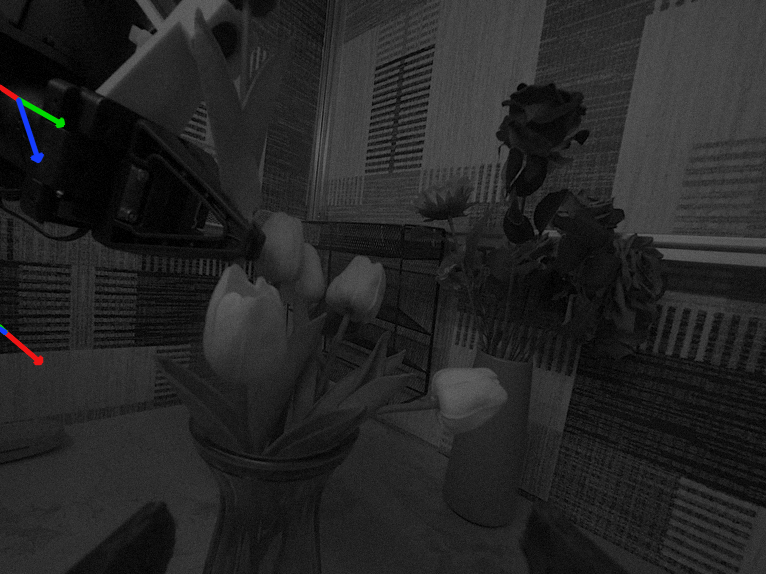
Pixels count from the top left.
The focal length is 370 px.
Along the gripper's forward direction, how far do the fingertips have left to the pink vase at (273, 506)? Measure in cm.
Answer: 6.8 centimeters
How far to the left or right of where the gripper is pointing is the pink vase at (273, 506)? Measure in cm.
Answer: left: 3.7 centimeters
